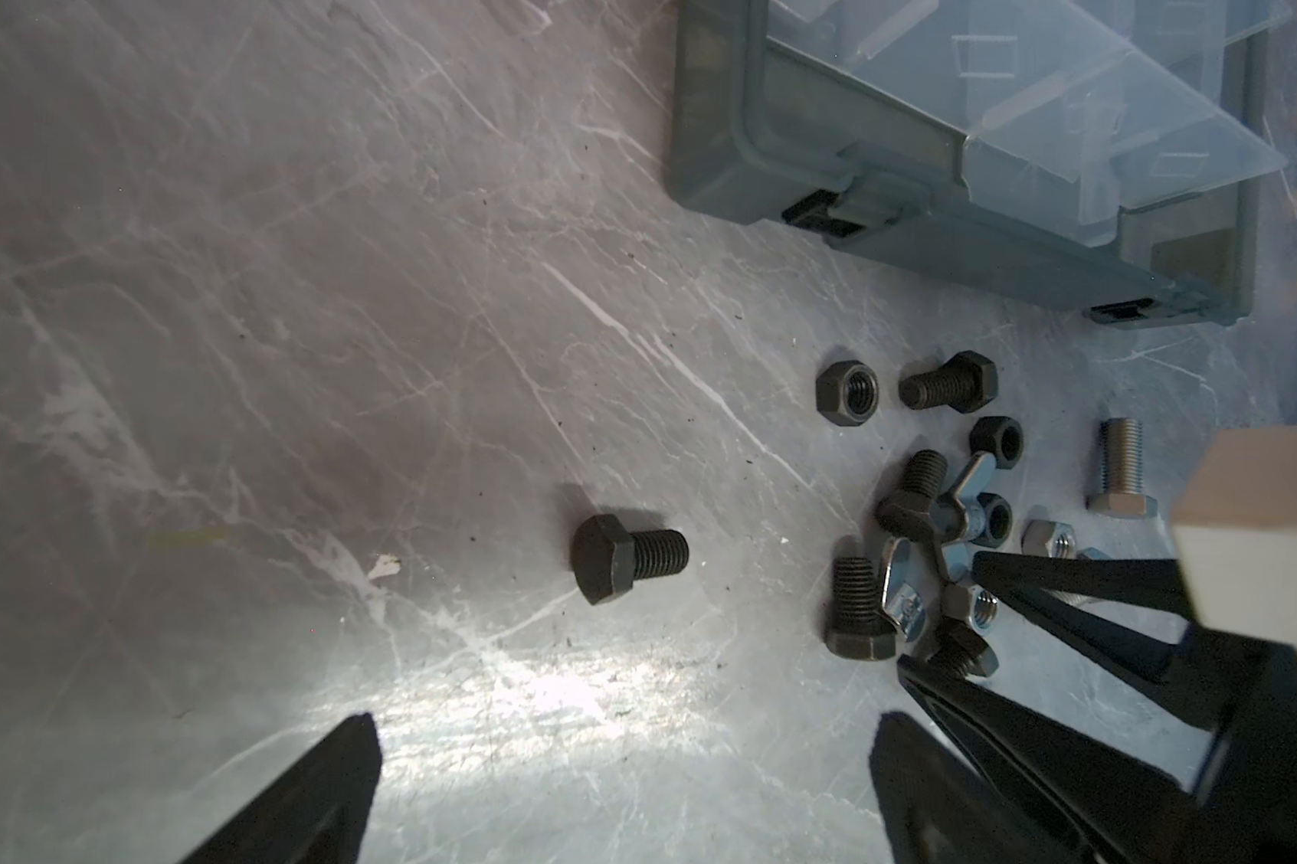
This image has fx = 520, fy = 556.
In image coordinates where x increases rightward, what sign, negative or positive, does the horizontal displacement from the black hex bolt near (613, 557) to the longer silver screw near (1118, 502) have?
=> Positive
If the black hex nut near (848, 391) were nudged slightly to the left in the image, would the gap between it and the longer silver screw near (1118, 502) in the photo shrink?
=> No
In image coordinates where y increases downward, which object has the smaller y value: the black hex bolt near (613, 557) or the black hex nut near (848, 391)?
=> The black hex nut
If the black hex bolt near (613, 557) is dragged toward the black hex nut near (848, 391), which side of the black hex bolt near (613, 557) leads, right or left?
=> Right
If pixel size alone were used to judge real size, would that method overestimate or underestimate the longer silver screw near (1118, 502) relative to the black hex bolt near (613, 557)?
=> Underestimate
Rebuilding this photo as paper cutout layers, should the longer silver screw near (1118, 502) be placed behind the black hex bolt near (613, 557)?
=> Yes
